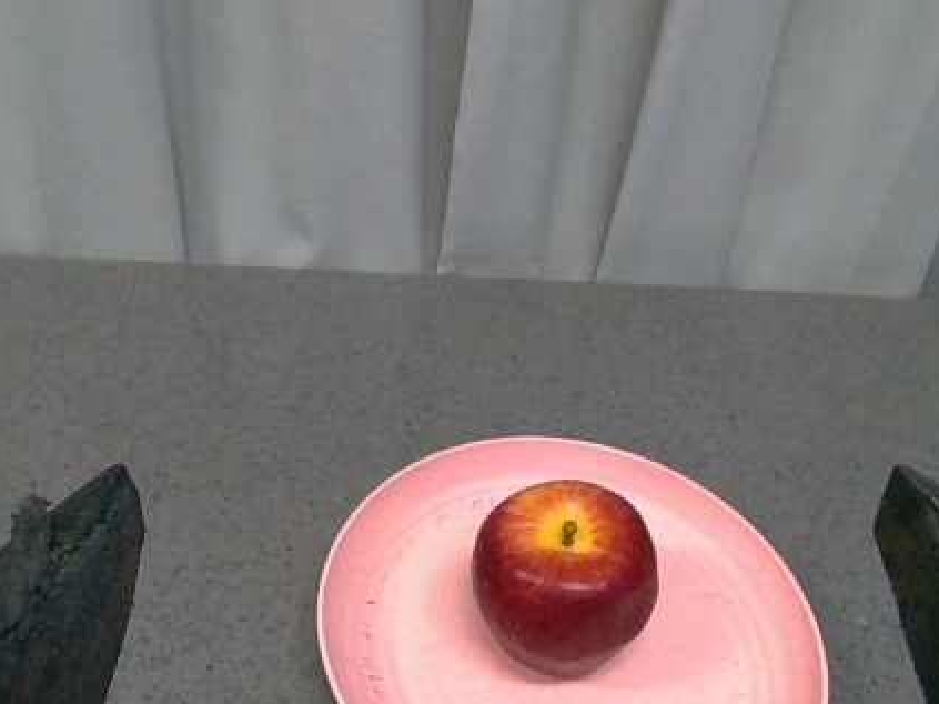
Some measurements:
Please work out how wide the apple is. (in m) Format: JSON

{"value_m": 0.078}

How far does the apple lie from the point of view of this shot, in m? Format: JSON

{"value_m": 0.366}

